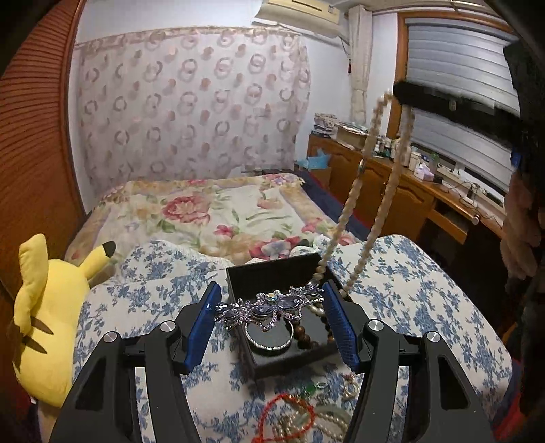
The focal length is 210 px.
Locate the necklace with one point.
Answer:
(354, 191)

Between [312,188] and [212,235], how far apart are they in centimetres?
78.3

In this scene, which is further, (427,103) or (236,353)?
(236,353)

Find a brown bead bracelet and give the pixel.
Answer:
(305, 336)

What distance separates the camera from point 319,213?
1.090 m

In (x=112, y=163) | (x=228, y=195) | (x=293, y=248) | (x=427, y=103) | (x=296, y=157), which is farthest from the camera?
(x=296, y=157)

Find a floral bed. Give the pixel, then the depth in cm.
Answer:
(211,211), 101.4 cm

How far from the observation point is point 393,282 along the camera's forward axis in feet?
1.068

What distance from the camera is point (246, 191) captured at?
1240 millimetres

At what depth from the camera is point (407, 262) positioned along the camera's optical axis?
0.373 m

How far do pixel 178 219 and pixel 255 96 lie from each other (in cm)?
148.2

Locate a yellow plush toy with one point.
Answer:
(44, 307)

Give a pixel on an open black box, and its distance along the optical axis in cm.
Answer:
(290, 365), 18.1 cm

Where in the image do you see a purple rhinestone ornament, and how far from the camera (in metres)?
(273, 305), 0.109 metres

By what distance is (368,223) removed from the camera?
159.2 cm

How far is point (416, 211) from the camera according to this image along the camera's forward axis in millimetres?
1171

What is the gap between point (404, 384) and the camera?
0.173 metres

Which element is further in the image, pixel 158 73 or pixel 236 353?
pixel 158 73

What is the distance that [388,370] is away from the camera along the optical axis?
0.050 meters

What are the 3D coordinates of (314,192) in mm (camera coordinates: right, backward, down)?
(269, -1306, -254)

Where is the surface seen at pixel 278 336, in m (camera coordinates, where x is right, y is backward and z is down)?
(0.007, -0.234, 0.128)

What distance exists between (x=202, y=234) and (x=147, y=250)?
0.266 metres

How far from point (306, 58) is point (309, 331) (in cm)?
235.5
